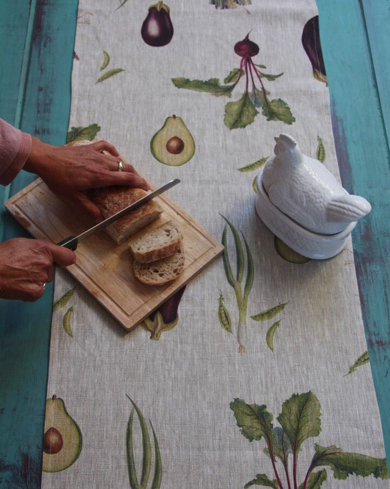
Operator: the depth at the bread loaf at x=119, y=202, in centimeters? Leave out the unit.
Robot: 94.6
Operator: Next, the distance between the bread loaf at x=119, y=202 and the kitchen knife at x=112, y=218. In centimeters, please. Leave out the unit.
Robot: 2.8
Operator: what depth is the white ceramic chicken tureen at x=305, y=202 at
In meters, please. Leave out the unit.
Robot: 0.901
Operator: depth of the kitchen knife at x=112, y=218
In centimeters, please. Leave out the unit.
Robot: 93.1
